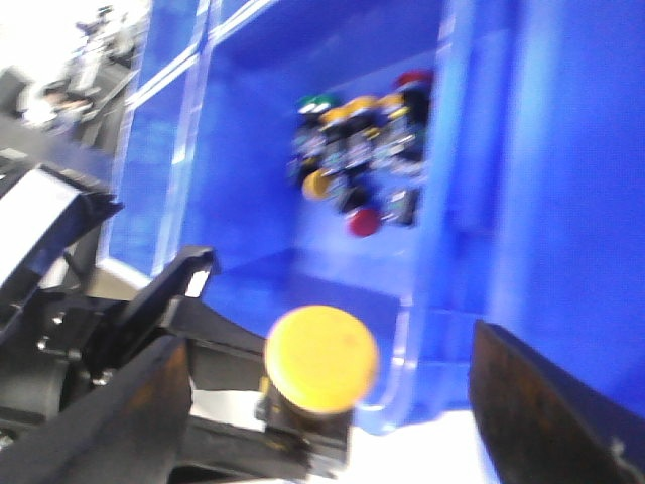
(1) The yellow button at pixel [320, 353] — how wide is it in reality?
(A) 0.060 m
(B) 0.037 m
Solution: (B)
